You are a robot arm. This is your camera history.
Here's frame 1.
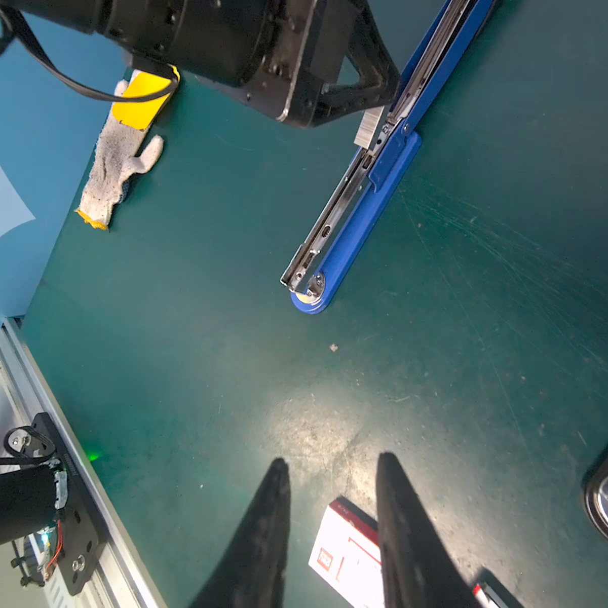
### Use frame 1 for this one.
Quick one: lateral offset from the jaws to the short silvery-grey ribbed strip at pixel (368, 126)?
0.031 meters to the right

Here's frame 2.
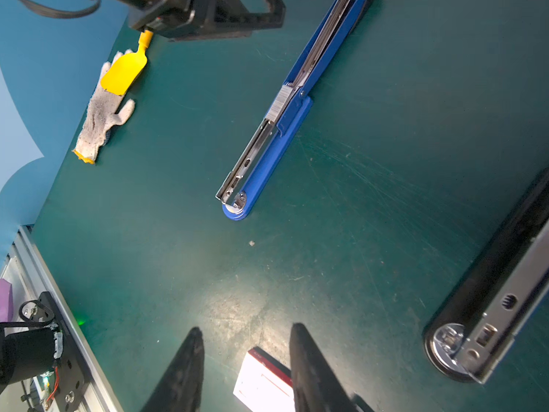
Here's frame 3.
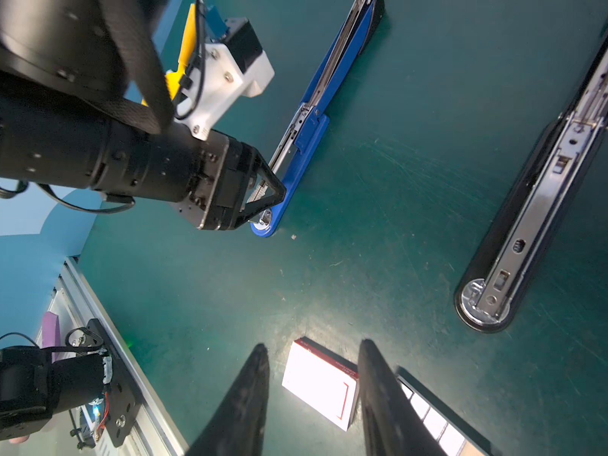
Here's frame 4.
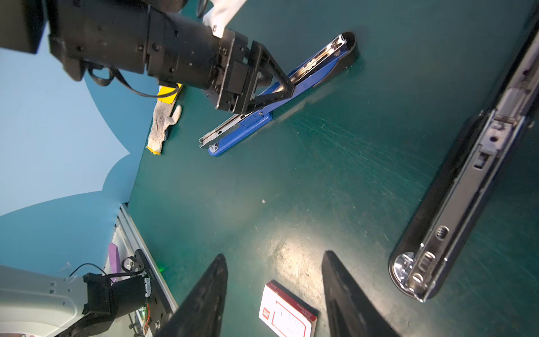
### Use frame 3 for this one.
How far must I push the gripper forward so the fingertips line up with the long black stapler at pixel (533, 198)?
about 0.089 meters

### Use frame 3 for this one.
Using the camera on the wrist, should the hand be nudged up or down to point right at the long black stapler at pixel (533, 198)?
up

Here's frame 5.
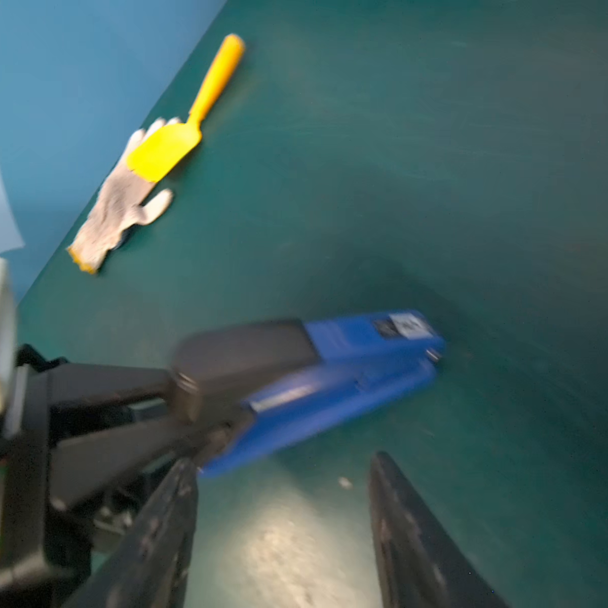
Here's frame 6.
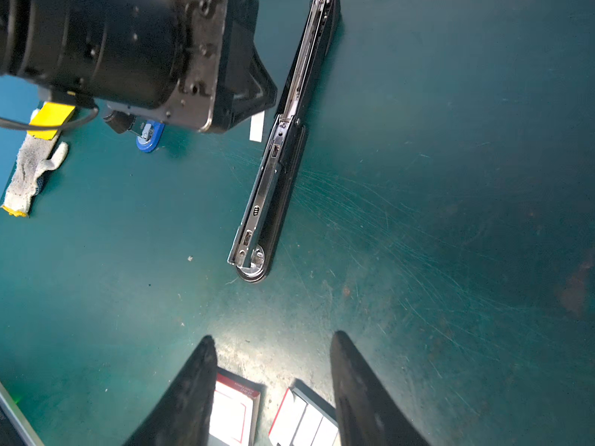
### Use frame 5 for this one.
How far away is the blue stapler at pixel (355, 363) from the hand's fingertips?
about 0.076 meters

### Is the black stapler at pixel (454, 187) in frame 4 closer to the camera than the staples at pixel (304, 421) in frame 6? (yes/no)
yes

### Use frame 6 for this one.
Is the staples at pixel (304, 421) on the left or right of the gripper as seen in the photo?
right

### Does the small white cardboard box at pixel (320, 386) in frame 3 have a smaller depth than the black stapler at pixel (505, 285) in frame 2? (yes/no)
no

